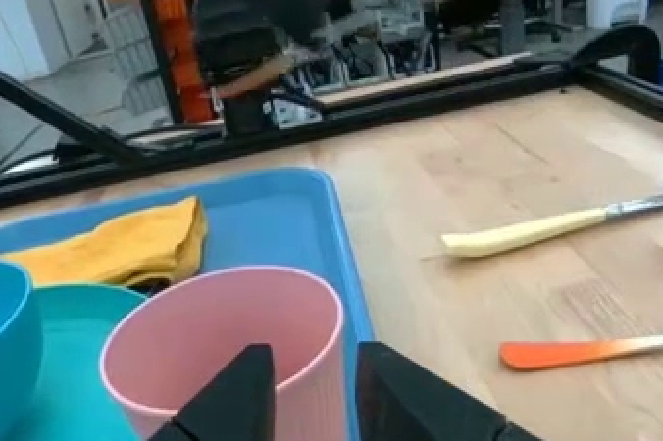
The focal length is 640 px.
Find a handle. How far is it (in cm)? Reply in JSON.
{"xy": [493, 242], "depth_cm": 40.6}
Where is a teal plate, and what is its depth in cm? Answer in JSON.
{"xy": [75, 438], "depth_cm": 32.8}
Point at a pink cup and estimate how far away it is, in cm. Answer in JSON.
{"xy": [240, 306], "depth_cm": 23.8}
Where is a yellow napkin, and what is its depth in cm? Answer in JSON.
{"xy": [144, 247], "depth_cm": 47.0}
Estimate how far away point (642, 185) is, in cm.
44.9
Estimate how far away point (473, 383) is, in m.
0.312
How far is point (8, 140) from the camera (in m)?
4.065
